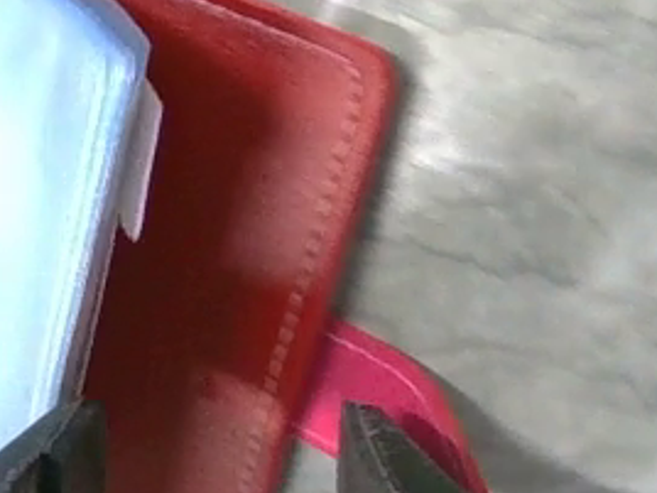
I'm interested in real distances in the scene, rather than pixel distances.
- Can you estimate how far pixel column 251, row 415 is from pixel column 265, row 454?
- 0.007 m.
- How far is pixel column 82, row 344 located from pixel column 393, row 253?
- 0.046 m.
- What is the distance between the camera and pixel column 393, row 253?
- 0.151 m.
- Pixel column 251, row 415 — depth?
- 0.169 m.
